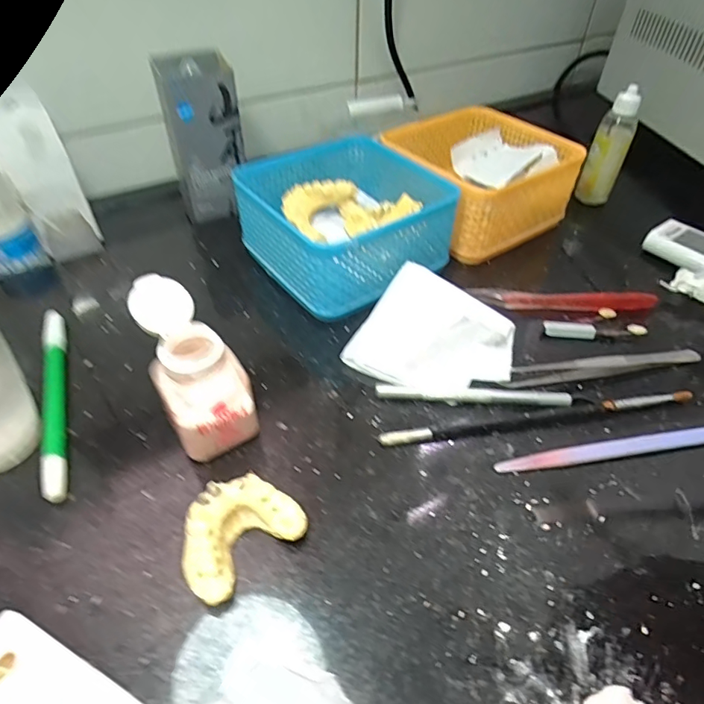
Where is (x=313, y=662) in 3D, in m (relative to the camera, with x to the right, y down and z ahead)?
(-0.016, 0.127, 0.200)

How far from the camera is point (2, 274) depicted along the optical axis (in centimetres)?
38.1

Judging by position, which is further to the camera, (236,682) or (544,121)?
(544,121)

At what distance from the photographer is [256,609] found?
214mm

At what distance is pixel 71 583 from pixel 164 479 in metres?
0.059

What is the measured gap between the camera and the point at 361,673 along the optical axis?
19.8 centimetres

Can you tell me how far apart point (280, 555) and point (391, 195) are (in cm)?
30.7

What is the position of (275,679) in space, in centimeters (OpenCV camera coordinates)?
(-3.1, 13.2, 19.6)

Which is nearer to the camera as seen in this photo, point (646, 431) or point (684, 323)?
point (646, 431)

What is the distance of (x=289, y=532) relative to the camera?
0.745 feet

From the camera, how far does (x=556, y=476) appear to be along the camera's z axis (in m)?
0.261

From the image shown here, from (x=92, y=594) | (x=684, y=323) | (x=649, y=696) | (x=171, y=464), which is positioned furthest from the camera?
(x=684, y=323)

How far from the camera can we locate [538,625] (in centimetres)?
21.1

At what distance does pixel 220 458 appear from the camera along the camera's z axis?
26.7 cm

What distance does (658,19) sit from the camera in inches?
21.10

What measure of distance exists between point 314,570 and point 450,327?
18.2 centimetres

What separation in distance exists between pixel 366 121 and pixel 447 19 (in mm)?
289

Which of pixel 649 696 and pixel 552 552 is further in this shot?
pixel 552 552

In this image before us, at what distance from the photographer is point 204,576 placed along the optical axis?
20.9 cm

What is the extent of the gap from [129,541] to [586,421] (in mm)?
255

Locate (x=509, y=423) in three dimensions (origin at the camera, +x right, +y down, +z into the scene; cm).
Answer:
(9.2, 4.2, 28.3)

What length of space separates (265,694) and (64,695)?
0.244 ft

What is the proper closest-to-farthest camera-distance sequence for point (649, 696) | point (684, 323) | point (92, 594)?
point (649, 696) → point (92, 594) → point (684, 323)
